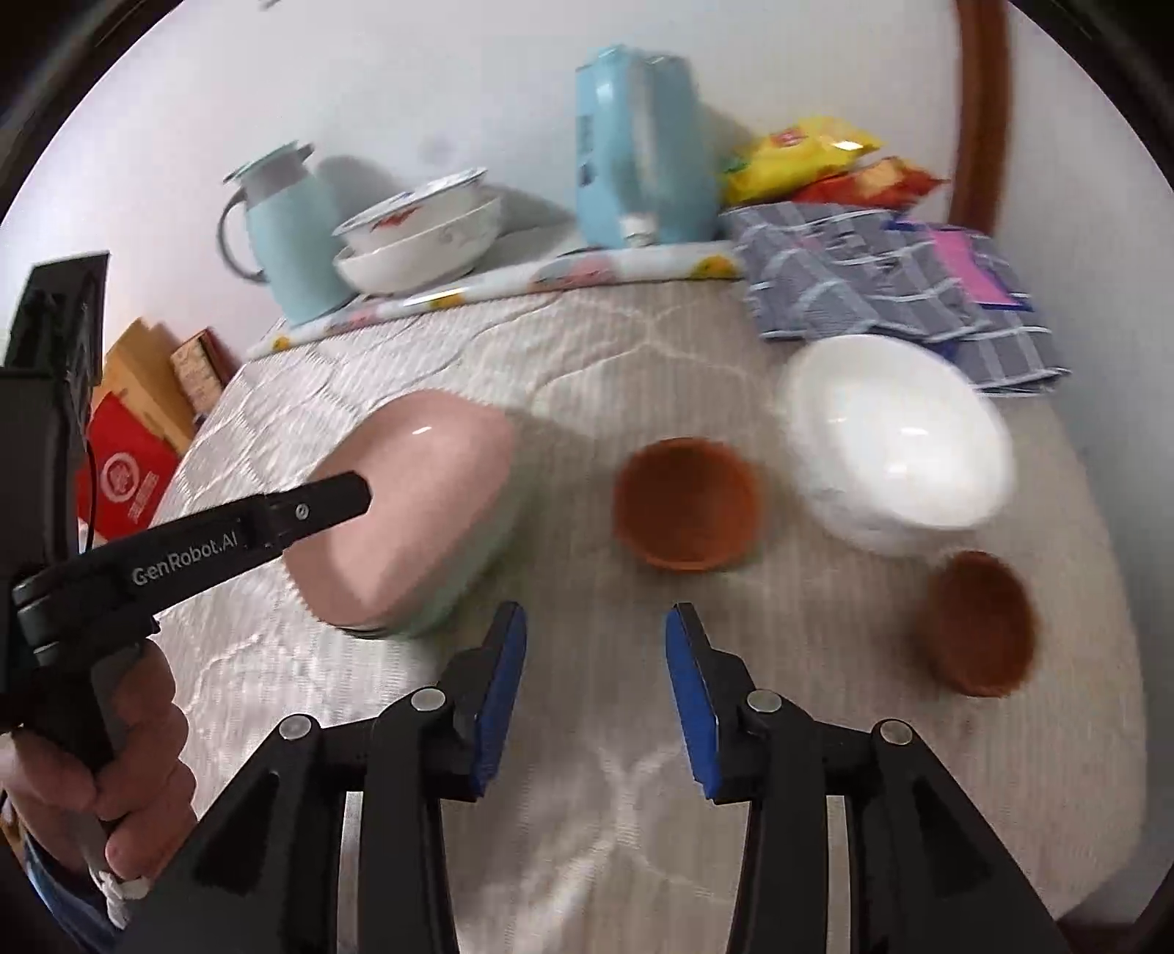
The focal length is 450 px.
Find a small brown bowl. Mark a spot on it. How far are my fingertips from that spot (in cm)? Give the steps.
Where the fingertips would meet: pixel (600, 624), depth ≈ 12.9 cm
Small brown bowl: pixel (687, 505), depth ≈ 22.3 cm
Ahead = object depth − fingertip depth = 22.3 − 12.9 = 9.4 cm
Right of the fingertips ≈ 4.4 cm
Down from the fingertips ≈ -3.4 cm
Straight-line distance = √(ahead² + right² + down²) = √(9.4² + 4.4² + (-3.4)²) = 10.9 cm
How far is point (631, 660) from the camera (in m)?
0.19
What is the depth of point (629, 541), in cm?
19.3
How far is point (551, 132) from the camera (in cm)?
39.4
